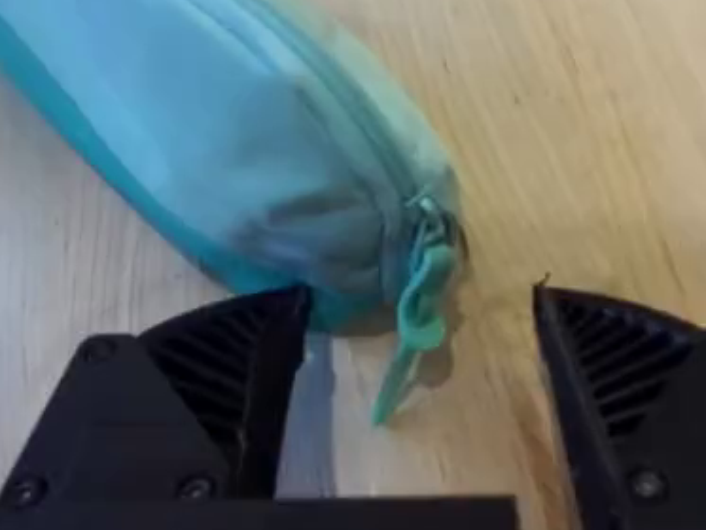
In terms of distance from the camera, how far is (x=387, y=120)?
0.191m

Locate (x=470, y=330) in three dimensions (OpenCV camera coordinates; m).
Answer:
(0.038, 0.021, 0.220)

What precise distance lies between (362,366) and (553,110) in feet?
0.392

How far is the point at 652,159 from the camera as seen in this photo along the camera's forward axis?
23.9 centimetres

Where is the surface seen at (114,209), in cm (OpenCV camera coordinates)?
(-8.4, -2.0, 25.6)

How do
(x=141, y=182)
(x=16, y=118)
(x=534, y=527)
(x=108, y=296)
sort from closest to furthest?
(x=534, y=527) → (x=141, y=182) → (x=108, y=296) → (x=16, y=118)

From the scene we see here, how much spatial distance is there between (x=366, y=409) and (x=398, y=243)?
0.053 meters

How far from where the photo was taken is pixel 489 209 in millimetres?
238

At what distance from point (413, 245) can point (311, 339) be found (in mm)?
51

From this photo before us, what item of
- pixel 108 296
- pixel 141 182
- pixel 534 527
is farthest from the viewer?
pixel 108 296

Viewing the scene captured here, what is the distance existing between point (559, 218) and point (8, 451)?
19.0 centimetres

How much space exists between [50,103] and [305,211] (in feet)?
0.366

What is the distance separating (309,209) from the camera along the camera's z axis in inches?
7.69

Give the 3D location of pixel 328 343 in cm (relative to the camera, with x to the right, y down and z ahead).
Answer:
(-0.8, 2.5, 22.5)

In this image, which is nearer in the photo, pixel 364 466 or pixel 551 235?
pixel 364 466

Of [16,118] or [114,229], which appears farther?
[16,118]

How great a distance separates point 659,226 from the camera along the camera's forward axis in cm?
22.8

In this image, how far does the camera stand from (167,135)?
0.650 ft

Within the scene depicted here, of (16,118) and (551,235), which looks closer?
(551,235)

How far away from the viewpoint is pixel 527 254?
0.230 metres

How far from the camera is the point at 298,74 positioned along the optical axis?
0.186 meters

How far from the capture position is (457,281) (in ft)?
0.749

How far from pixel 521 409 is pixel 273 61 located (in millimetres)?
124
